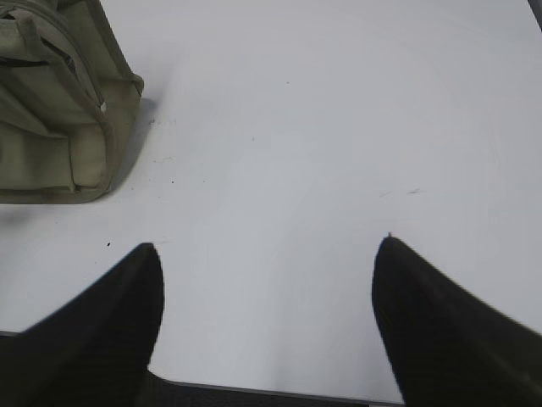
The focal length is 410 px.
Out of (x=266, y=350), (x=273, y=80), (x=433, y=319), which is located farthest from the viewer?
(x=273, y=80)

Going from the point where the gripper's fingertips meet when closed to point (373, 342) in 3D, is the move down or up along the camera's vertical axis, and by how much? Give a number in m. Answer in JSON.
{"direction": "down", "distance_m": 0.099}

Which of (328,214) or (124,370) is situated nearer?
(124,370)

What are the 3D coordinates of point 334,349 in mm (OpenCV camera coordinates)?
(49, 129, 334)

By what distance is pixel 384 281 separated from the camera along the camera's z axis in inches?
4.34

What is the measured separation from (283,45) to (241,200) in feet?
0.812

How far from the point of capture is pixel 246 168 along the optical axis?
44.2 cm

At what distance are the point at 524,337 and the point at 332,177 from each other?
36.0cm

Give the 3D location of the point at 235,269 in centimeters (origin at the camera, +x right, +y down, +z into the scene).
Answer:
(-3.4, 7.4, 37.7)

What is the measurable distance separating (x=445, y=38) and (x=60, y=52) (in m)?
0.456

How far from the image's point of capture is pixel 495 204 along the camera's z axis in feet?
1.319

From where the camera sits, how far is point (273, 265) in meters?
0.377

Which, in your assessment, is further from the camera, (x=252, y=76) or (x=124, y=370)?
(x=252, y=76)

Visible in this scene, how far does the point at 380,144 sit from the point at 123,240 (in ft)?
0.928

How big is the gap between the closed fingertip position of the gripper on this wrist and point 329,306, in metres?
0.249

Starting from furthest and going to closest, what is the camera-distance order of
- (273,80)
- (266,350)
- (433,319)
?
(273,80)
(266,350)
(433,319)

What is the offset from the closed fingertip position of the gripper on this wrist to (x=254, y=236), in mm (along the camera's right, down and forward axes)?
(-16, 21, 274)

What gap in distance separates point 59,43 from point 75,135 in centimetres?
9.5

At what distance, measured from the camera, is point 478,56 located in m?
0.525

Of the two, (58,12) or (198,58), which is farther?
(198,58)

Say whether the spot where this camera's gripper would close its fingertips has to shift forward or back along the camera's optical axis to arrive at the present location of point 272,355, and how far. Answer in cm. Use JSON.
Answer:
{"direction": "forward", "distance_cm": 21.3}

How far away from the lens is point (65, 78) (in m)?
0.343

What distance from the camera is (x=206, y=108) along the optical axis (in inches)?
19.49

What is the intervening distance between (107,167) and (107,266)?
0.321 ft

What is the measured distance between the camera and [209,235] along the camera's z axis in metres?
0.398

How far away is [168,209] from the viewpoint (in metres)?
0.417

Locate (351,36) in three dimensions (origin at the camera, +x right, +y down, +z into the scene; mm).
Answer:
(106, -203, 559)
